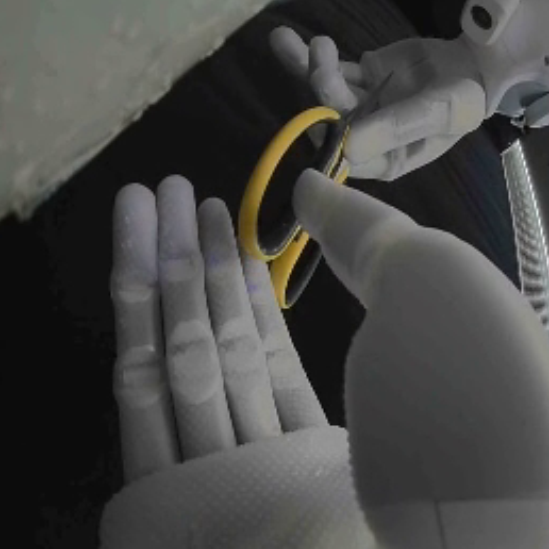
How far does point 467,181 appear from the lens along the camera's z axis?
52.61 inches

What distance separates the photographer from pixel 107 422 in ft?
1.263

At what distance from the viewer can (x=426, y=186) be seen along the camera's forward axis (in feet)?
3.500

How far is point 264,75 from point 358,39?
0.782 meters

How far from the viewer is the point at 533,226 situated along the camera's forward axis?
4.671 feet

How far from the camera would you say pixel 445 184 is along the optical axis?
1.172 m

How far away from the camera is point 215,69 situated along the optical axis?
70.5 centimetres

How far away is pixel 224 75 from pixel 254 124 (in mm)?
148

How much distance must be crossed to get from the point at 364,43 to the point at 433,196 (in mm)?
748

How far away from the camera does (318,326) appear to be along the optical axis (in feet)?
2.049

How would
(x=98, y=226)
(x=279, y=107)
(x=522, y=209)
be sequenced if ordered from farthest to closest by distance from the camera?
1. (x=522, y=209)
2. (x=279, y=107)
3. (x=98, y=226)

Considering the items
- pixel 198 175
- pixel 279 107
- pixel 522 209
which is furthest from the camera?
pixel 522 209

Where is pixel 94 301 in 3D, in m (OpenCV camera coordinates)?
(-0.292, 0.031, 0.427)

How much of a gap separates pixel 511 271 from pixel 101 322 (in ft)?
6.277

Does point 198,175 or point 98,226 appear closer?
point 98,226

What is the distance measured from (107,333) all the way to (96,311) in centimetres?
3.2

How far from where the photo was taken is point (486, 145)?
6.061ft

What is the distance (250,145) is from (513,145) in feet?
8.686

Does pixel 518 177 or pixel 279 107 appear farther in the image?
pixel 518 177

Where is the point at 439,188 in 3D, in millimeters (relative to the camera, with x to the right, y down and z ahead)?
(723, -321, 1121)

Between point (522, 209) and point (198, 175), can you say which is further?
point (522, 209)

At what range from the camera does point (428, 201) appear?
40.87 inches

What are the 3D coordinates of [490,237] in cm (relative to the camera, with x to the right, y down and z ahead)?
(119.3, -18.3, 129.9)
